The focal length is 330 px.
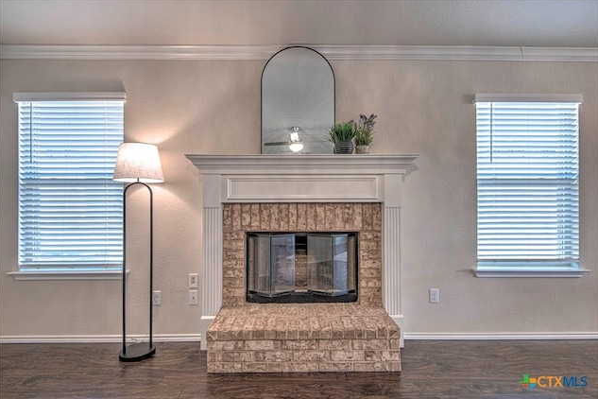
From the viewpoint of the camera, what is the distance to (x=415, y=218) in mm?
2784

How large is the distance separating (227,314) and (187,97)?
1760 mm

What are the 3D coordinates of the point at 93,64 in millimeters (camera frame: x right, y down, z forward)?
(-1695, -1109, 2751)

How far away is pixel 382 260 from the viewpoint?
8.61 ft

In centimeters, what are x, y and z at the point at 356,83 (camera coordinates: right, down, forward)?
(48, -96, 278)

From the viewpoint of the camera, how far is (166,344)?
2.68 m

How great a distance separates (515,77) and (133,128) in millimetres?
3199

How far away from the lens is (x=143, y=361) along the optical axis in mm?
2388

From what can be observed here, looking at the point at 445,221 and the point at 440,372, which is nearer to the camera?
the point at 440,372

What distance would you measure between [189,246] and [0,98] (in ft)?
6.41

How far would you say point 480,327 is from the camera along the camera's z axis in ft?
9.06

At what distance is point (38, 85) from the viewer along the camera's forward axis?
2.73 metres

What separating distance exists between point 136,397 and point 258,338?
76cm

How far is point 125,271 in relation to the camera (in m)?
2.51

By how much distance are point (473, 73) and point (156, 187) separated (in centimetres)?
280

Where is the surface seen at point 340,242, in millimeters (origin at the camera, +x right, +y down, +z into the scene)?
(336, 347, 2697)

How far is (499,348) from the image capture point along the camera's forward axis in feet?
8.47

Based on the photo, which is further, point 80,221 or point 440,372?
point 80,221

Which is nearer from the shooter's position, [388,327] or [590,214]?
[388,327]

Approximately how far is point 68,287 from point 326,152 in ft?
7.80

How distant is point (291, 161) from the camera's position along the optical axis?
2.54m
